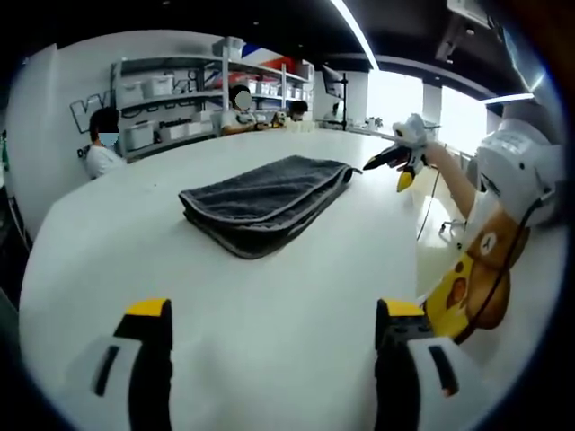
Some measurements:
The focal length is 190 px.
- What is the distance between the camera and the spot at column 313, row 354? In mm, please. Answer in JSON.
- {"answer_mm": 126}
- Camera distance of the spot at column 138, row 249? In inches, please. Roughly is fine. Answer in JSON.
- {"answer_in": 9}
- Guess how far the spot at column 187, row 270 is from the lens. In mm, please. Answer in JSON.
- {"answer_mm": 202}
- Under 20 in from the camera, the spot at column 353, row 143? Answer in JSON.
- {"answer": false}
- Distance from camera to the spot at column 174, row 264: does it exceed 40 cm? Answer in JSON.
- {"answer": false}
